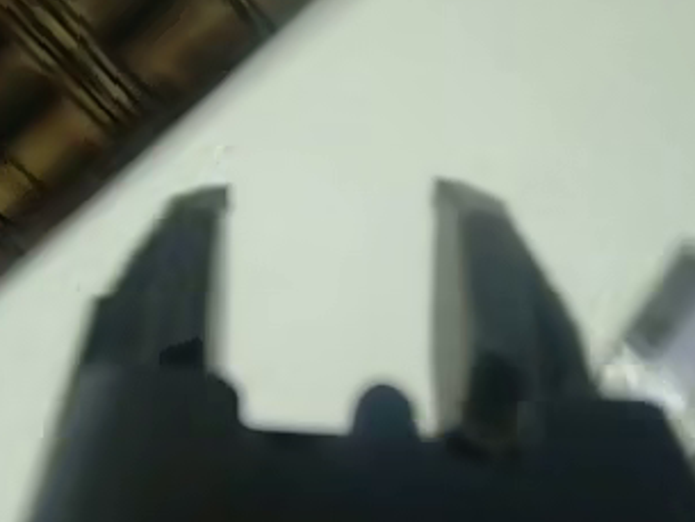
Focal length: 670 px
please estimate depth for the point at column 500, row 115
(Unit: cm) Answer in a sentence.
From where the picture was taken, the point at column 500, row 115 is about 38 cm away.
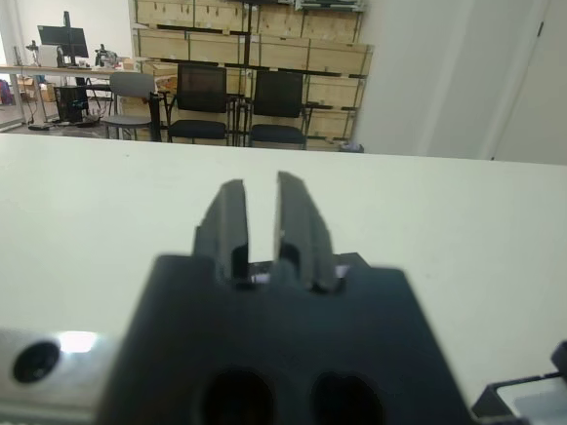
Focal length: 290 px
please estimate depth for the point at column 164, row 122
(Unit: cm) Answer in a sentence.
From where the picture was taken, the point at column 164, row 122 is about 216 cm away.
